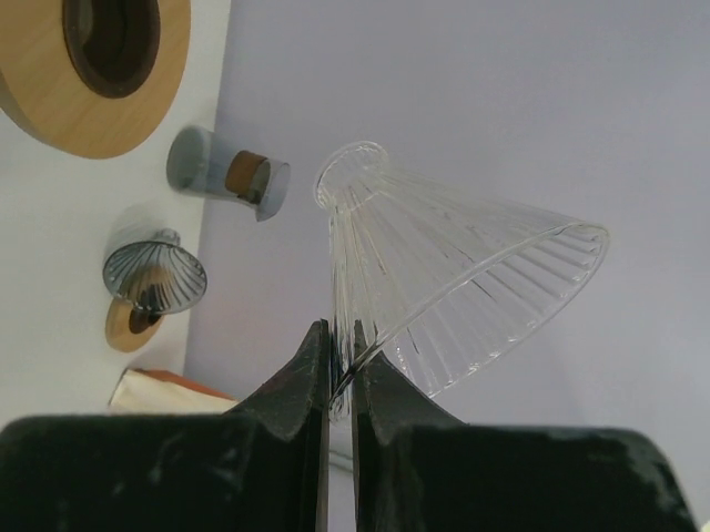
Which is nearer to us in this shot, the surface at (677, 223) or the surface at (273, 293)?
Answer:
I'd say the surface at (677, 223).
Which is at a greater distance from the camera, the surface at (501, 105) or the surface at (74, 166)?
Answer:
the surface at (501, 105)
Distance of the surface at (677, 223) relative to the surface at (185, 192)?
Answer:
It's about 24.4 in.
